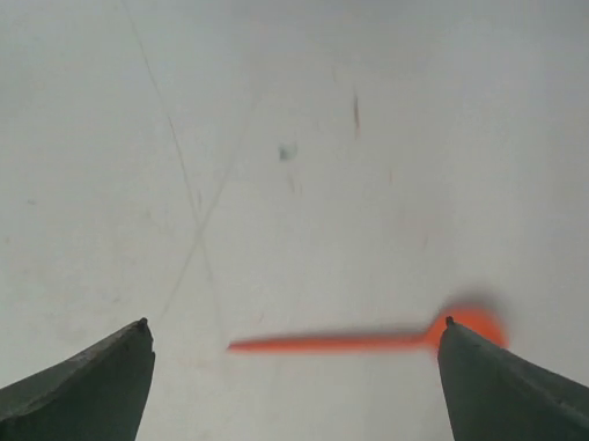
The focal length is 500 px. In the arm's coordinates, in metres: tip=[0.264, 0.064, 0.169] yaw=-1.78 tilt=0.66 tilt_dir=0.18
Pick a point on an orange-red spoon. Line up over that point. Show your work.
Orange-red spoon: at (325, 343)
Going straight down, the gripper lands at: (373, 229)
Error right in the picture ≈ -0.028 m
Error up in the picture ≈ -0.076 m
Picture right, in the arm's axes = (cos(yaw), sin(yaw)) = (cos(-1.78), sin(-1.78)) = (-0.208, -0.978)
Picture up, in the arm's axes = (-sin(yaw), cos(yaw)) = (0.978, -0.208)
Move = error right × picture right + error up × picture up = -0.028 × (-0.208, -0.978) + (-0.076) × (0.978, -0.208) = (-0.069, 0.043) m
Target = tip + move = (0.264, 0.064) + (-0.069, 0.043) = (0.195, 0.107) m
Distance to move = √((-0.069)² + 0.043²) = 0.081 m
Lined up already (within 0.02 m)? 0.081 ≥ 0.02, so no
